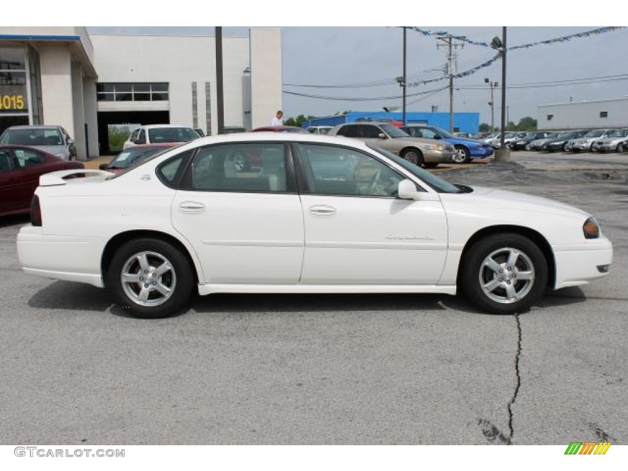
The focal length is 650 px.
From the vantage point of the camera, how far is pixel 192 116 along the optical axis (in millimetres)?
38281

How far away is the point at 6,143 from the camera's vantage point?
16.5 m

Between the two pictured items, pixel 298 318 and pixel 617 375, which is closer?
pixel 617 375

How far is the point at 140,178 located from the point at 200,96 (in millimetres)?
33792

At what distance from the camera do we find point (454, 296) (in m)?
6.18

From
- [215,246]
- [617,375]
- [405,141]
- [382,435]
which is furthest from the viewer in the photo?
[405,141]

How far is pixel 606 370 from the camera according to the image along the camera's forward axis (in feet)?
14.3

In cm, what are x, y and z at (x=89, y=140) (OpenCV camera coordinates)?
(-1160, -489, 3372)

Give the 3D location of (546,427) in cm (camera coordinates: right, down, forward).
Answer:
(127, 105, 356)

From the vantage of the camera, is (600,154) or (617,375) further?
(600,154)

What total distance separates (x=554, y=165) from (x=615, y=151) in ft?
51.6

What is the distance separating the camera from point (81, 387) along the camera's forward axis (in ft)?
13.5

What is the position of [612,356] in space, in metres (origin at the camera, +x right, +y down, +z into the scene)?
(2.11, 0.85, 4.61)

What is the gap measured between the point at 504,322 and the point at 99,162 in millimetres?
24413

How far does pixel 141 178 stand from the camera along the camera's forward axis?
557 cm

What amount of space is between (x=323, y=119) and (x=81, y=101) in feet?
97.4

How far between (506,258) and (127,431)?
3448 millimetres

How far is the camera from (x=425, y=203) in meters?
5.47

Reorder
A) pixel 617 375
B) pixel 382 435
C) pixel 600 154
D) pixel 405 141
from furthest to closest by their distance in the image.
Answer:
pixel 600 154
pixel 405 141
pixel 617 375
pixel 382 435

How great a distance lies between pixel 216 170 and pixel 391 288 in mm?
1787

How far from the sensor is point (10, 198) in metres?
10.8

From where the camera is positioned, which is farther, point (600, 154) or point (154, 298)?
point (600, 154)

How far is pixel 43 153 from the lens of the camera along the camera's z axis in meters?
11.7
